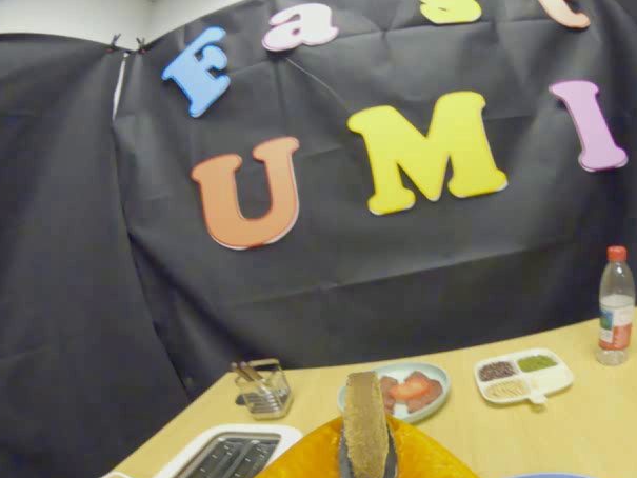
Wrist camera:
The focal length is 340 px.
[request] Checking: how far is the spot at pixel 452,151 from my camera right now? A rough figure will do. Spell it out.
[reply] thirty-one inches
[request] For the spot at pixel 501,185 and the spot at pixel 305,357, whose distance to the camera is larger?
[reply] the spot at pixel 305,357
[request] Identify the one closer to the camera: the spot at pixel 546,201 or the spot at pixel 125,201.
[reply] the spot at pixel 546,201
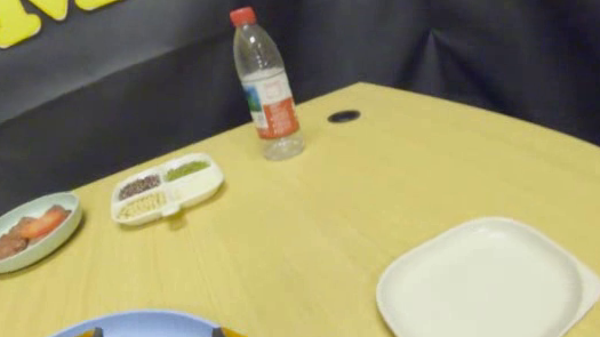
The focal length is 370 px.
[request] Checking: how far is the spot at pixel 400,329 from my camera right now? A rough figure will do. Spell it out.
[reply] nine inches
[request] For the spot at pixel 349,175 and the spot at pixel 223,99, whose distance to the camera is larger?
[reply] the spot at pixel 223,99
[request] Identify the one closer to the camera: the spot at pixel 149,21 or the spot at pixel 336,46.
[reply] the spot at pixel 149,21
